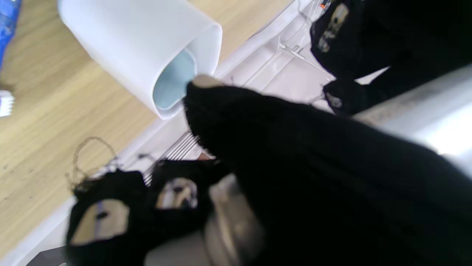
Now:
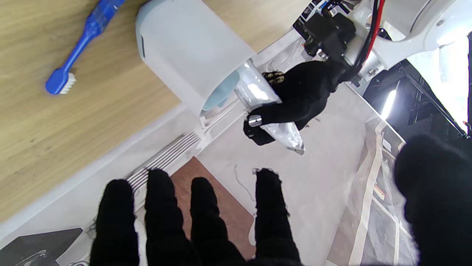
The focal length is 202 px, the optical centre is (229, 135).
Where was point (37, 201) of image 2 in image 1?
[50, 216]
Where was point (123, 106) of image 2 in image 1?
[106, 113]
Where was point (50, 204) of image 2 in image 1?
[65, 217]
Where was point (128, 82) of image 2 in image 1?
[99, 87]
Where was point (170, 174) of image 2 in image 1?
hidden
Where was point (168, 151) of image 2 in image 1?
[175, 151]
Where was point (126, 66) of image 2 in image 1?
[85, 70]
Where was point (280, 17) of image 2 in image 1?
out of view
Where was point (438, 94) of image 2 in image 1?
out of view
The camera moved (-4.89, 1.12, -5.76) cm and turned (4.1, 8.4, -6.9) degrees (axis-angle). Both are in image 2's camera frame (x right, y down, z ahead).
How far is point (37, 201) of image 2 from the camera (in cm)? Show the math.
Same point in image 1: (50, 216)
Lens distortion: small
With the camera's turn undone = (50, 216) rotated by (-4.1, -8.4, 6.9) degrees = (-31, 220)
Disparity in x = -31 − 37 = -68 px
Pixels from centre = -31 − 229 = -260 px
Depth = (focal length × move right − pixels from centre × move ahead) / disparity = (202 × (-4.89) − (-260) × (-5.76)) / (-68) = (-987.78 − 1497.6) / (-68) = -2485.38 / (-68) = 36.5 cm
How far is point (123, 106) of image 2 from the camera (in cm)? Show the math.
Same point in image 1: (106, 113)
Lens distortion: small
With the camera's turn undone = (106, 113) rotated by (-4.1, -8.4, 6.9) degrees = (66, 108)
Disparity in x = 66 − 123 = -57 px
Pixels from centre = 66 − 229 = -163 px
Depth = (focal length × move right − pixels from centre × move ahead) / disparity = (202 × (-4.89) − (-163) × (-5.76)) / (-57) = (-987.78 − 938.88) / (-57) = -1926.66 / (-57) = 33.8 cm
